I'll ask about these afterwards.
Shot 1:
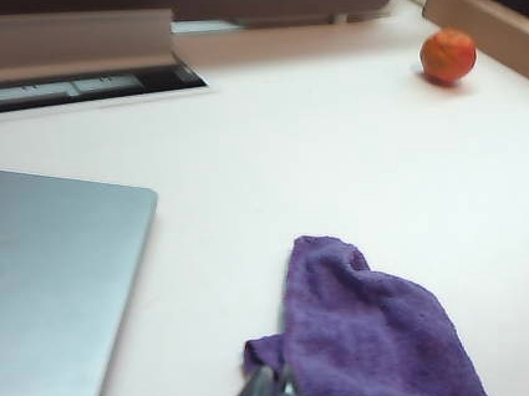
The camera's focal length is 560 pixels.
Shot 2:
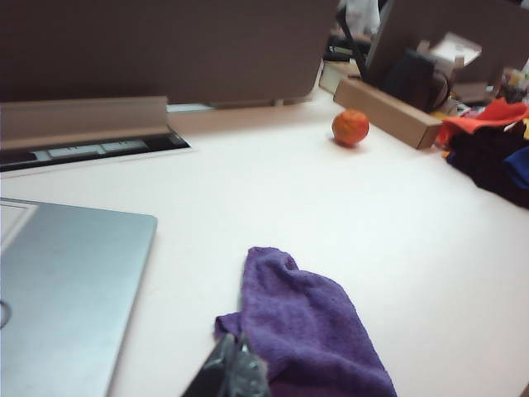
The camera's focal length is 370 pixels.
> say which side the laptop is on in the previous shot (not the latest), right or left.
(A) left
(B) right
A
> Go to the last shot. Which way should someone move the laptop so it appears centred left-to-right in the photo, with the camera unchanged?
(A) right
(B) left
A
